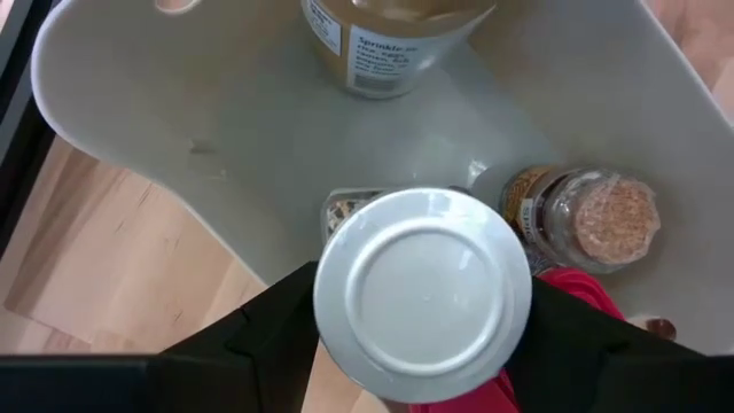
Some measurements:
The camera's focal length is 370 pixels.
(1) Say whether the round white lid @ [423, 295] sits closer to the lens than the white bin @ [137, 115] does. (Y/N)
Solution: Y
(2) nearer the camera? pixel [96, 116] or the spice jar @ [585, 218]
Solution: pixel [96, 116]
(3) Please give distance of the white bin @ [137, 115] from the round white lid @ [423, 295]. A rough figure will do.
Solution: about 11 cm
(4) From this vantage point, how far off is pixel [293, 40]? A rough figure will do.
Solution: about 17 cm
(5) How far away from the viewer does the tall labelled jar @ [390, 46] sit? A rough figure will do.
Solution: about 10 cm
